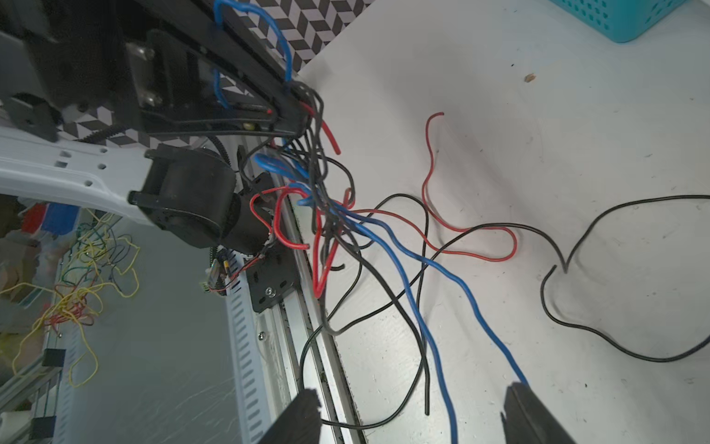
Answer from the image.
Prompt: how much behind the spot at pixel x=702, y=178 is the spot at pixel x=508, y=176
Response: About 94 millimetres

